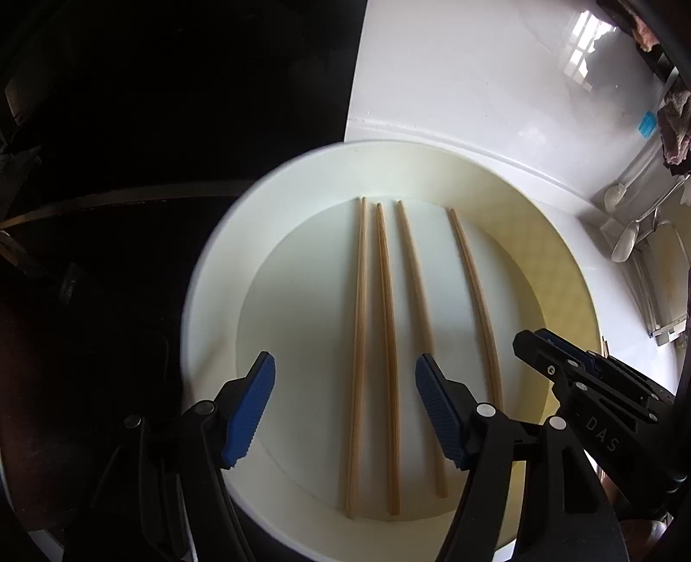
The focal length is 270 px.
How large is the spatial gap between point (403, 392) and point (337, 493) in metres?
0.078

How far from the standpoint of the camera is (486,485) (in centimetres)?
4.3

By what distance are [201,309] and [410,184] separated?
18.7 cm

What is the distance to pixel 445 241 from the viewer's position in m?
0.212

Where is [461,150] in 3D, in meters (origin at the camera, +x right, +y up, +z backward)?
(0.141, 0.167, -0.267)

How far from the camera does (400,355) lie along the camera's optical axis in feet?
0.552

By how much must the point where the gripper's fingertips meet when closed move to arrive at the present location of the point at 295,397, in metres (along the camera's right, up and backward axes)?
(-0.030, -0.031, -0.019)

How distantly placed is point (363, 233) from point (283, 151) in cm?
10.2

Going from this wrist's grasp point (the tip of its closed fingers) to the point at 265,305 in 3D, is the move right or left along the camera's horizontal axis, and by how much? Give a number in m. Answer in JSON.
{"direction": "left", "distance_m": 0.052}

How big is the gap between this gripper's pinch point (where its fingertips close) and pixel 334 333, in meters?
0.040

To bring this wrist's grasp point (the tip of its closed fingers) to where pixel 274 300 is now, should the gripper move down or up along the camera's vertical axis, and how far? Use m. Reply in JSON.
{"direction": "up", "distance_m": 0.027}

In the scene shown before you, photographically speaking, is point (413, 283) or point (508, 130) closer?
point (413, 283)

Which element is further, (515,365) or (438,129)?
(438,129)

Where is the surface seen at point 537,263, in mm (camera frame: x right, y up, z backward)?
(176, 23, -197)

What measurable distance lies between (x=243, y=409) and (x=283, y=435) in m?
0.077

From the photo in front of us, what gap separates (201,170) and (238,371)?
0.635 feet

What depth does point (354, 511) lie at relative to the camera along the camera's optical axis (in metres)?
0.120

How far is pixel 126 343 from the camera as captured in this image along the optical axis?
0.163 metres

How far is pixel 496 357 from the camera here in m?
0.174

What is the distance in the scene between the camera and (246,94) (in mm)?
149

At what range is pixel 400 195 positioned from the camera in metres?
0.221

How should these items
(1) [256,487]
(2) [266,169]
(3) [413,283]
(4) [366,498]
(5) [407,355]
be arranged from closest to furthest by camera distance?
(1) [256,487]
(4) [366,498]
(5) [407,355]
(3) [413,283]
(2) [266,169]

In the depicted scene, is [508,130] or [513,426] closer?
[513,426]

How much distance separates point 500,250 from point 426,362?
17.6 cm

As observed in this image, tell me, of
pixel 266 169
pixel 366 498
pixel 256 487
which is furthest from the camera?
pixel 266 169

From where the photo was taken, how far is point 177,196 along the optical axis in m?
0.229

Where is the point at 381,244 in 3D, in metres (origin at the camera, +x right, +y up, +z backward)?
(0.028, 0.034, -0.200)
